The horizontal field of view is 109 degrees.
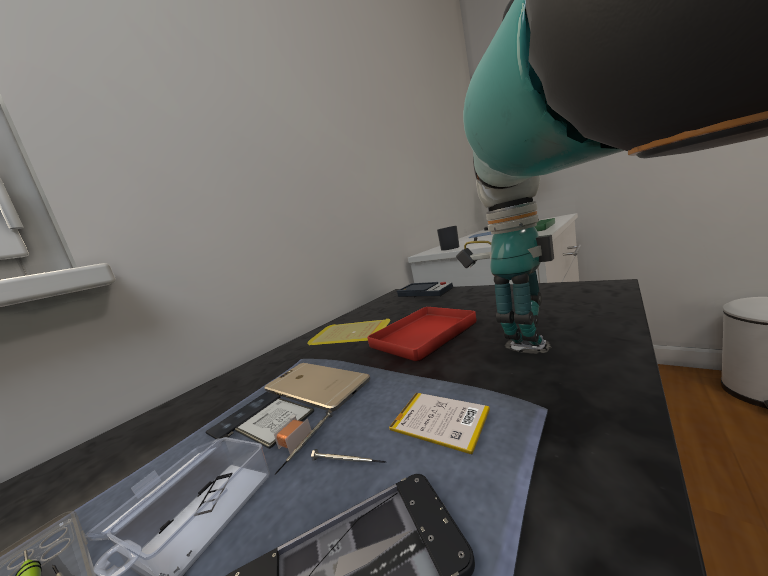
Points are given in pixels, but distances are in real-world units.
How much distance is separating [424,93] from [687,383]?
175.0 centimetres

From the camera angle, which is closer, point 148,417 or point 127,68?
point 148,417

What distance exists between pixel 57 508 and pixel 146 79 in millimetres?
623

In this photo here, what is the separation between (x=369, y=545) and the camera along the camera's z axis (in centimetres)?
17.7

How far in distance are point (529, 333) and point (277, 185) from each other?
61.4 centimetres

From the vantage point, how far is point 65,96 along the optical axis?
40.4 cm

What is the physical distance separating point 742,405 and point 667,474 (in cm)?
153.9

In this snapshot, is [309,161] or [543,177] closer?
[309,161]

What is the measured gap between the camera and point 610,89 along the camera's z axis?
66 mm

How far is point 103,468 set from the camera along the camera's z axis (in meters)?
0.32

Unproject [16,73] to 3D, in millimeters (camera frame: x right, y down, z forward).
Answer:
(-499, -291, 371)

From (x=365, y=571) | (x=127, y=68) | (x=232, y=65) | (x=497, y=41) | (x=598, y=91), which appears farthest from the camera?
(x=232, y=65)

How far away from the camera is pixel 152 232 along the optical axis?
0.47 m

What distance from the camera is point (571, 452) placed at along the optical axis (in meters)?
0.21

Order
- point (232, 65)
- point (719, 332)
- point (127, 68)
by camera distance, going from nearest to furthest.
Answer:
1. point (127, 68)
2. point (232, 65)
3. point (719, 332)

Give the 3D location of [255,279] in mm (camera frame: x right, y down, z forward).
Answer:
(-284, -19, 606)

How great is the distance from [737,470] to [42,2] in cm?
192.5

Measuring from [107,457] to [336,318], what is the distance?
475 mm

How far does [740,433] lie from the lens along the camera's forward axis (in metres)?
0.97

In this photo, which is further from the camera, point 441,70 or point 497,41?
point 441,70

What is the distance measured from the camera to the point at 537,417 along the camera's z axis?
253 millimetres

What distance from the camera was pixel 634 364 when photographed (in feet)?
0.99

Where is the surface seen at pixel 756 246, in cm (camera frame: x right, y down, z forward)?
(151.9, -16.9, 111.7)
